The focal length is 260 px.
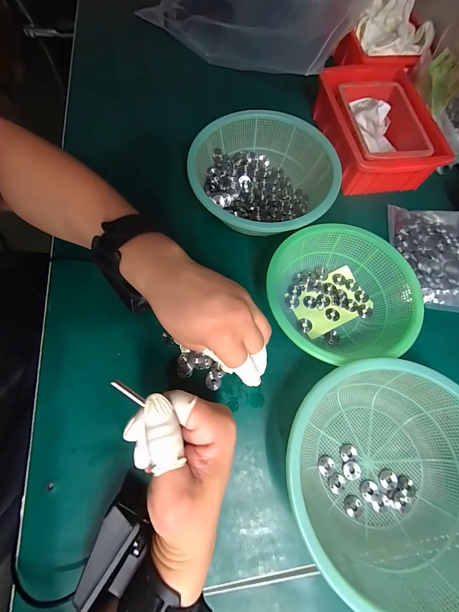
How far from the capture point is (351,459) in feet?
0.86

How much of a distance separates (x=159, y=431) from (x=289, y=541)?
0.600 ft

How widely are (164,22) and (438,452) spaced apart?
0.80m

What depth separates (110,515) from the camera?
0.20m

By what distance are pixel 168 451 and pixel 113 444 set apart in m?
0.13

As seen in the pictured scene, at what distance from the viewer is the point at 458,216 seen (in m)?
0.36

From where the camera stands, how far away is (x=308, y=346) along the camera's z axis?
0.26 m

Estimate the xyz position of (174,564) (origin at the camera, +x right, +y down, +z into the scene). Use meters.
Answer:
(-0.038, 0.178, 0.175)

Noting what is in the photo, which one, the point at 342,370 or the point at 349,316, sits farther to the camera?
the point at 349,316

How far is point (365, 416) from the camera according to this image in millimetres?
278

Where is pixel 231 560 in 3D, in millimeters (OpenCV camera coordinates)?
(2, 228, 230)

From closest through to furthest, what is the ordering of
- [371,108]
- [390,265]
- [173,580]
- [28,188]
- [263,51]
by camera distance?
1. [173,580]
2. [28,188]
3. [390,265]
4. [371,108]
5. [263,51]

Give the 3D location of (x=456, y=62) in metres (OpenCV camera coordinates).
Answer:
(0.326, -0.349, 0.367)

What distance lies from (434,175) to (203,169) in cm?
37.7

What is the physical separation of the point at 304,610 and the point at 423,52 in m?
0.75

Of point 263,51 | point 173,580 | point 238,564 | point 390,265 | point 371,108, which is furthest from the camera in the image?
point 263,51

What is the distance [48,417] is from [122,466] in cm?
9.0

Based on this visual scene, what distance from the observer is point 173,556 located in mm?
175

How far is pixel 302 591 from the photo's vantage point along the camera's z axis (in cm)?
22.7

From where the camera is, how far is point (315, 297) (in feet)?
1.06

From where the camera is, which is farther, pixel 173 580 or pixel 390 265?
pixel 390 265

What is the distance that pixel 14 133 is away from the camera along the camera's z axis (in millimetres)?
244
